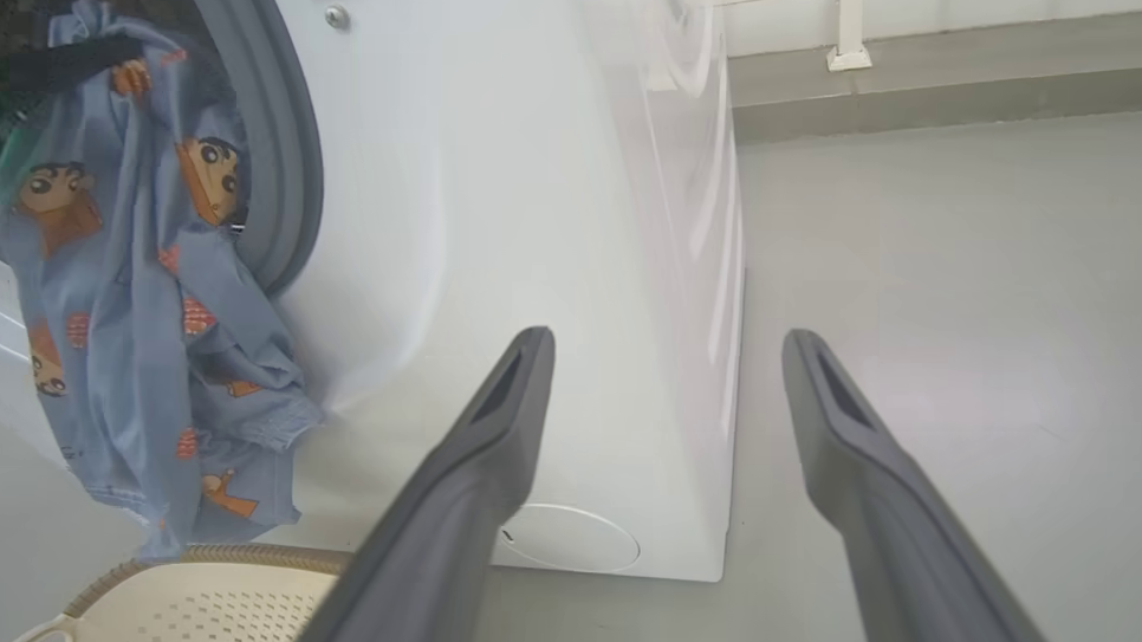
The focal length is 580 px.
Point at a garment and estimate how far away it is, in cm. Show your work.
Pixel: (166, 374)
Opposite edges: (72, 11), (215, 541)
Apparent span = √((215 − 72)² + (541 − 11)²) = 549 px
Physical span ≈ 29.9 cm
Distance from the camera = focal length × physical span ÷ apparent span = 580 × 29.9 ÷ 549 = 31.6 cm
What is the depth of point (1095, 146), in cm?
84.1
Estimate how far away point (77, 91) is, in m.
0.28
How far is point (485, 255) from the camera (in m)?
0.26
